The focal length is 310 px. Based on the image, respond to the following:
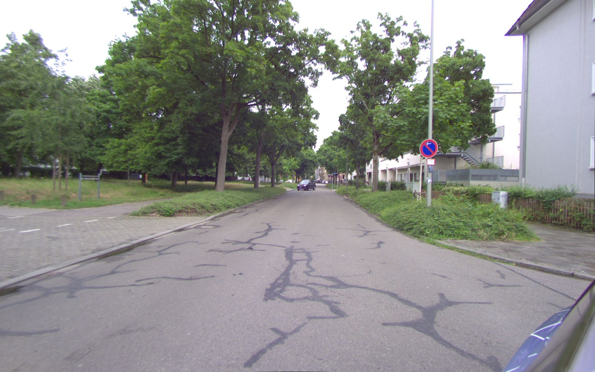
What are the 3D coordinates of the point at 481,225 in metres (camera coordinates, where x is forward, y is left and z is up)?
(8.37, -5.10, -1.13)

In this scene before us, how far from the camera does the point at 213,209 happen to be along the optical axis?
1358cm

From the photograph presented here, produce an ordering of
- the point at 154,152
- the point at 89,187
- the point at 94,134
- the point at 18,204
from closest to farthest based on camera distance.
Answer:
the point at 18,204 → the point at 89,187 → the point at 154,152 → the point at 94,134

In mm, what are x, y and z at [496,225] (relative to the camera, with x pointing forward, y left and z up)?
(8261, -5449, -1106)

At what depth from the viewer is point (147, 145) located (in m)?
22.7

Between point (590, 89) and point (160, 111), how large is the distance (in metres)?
29.4

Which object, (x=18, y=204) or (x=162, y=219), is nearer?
(x=162, y=219)

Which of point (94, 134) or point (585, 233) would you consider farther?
point (94, 134)

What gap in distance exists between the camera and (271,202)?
20911mm

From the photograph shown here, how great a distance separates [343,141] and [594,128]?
22129mm

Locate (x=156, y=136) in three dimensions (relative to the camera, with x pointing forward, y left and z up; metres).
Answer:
(22.48, 10.02, 3.26)

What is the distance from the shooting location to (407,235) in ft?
29.2

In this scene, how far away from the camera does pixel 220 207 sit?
14.1 m

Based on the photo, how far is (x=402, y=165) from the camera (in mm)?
44235

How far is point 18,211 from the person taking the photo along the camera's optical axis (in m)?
10.8

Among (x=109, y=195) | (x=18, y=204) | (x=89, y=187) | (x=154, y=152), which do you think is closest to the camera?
(x=18, y=204)

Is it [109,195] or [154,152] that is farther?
[154,152]

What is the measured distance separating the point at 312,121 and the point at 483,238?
22.9 metres

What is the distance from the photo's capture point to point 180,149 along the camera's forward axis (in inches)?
870

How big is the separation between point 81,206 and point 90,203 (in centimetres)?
80

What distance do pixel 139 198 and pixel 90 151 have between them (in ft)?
37.4

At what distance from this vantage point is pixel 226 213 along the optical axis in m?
14.0

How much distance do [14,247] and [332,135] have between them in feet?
190
